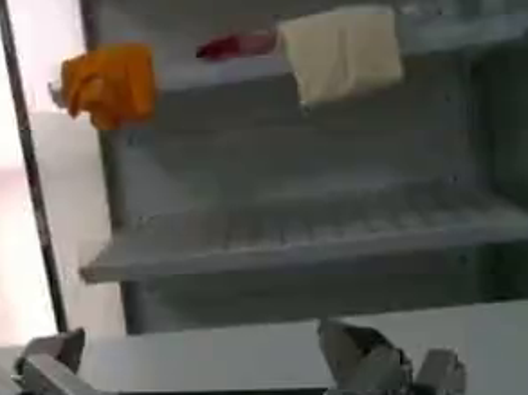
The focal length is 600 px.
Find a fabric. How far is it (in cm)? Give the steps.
Pixel: (341, 44)
Edges: (290, 66), (397, 40)
Size in the image = sqrt((397 - 290)^2 + (66 - 40)^2) = 110 px
Physical size: about 19.4 cm
Depth = focal length * physical size / size in the image = 600 * 19.4 / 110 = 105.8 cm
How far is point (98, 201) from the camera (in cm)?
181.0
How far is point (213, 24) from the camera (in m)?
1.50
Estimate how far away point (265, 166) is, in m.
1.51
